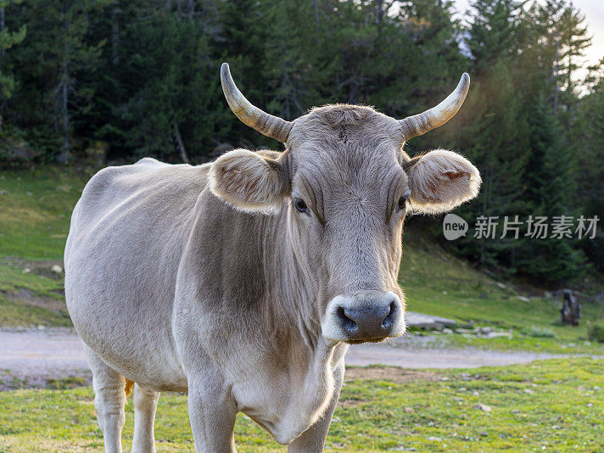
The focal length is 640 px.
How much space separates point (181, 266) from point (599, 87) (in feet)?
182

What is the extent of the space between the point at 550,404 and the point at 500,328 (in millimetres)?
13516

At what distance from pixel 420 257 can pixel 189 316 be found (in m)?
33.0

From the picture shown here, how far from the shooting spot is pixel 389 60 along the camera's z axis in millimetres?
37148

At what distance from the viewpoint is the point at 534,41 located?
4882 centimetres

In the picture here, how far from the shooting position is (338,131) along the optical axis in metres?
3.56

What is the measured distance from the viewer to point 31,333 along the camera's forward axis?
1509 centimetres

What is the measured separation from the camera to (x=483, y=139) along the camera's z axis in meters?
38.3

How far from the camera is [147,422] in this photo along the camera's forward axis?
5.81 m

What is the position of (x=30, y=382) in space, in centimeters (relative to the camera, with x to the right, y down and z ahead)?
(-478, 274, 1118)

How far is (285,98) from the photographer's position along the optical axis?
36052mm

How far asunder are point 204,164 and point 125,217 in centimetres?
83

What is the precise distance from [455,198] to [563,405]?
7547 millimetres

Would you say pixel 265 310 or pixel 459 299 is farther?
pixel 459 299

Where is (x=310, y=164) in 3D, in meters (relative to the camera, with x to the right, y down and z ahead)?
(0.05, -0.33, 3.44)

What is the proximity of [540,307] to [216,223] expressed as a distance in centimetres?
3075

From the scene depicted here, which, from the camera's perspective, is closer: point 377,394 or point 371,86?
point 377,394

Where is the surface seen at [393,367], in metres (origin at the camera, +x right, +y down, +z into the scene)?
(2.01, 3.11, 14.13)

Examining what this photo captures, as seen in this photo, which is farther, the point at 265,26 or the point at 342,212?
the point at 265,26

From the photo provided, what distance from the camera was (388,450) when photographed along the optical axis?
7.71 metres

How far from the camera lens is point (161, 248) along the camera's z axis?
15.1 feet

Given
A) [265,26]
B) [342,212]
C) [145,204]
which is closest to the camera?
[342,212]

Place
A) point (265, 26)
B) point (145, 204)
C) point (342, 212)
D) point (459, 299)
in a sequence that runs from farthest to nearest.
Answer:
point (265, 26), point (459, 299), point (145, 204), point (342, 212)
